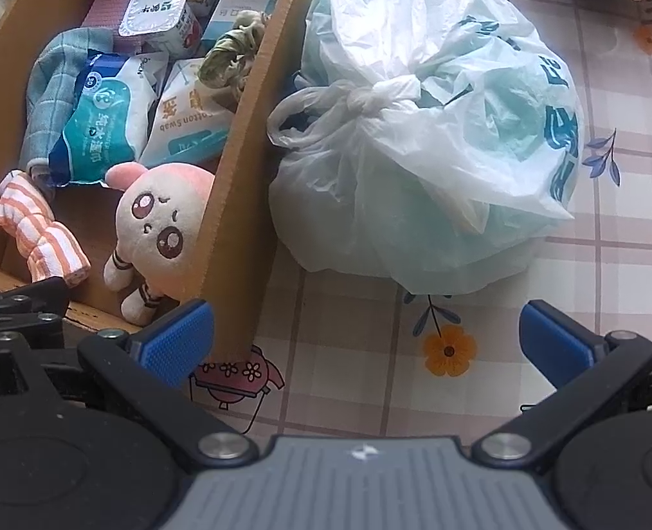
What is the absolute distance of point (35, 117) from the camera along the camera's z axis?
35.4 centimetres

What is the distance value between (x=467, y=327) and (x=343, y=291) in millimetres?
90

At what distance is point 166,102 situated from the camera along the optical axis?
0.337 m

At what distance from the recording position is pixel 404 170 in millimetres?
219

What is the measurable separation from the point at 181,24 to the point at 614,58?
37.9 cm

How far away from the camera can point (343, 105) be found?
236 mm

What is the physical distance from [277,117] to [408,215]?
0.099 m

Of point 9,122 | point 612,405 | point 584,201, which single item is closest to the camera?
point 612,405

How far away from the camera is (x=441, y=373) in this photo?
12.19 inches

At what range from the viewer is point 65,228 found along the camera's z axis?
37.1 cm

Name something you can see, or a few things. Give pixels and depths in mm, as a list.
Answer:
- cardboard box (281, 71): 271 mm
- pink round plush (162, 219): 289 mm
- orange-striped cloth (36, 225): 337 mm
- tied plastic bag (435, 122): 192 mm

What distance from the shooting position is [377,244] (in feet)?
0.833

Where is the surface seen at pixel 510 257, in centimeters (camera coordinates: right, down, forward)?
(11.2, -0.3, 27.6)

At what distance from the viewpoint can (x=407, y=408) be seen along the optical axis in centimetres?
31.1

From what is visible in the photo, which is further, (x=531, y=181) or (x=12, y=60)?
(x=12, y=60)

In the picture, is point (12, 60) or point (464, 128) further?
point (12, 60)

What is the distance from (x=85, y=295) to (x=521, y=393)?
339 mm

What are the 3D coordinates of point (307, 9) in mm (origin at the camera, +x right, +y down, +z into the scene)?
(-15, -169, 288)
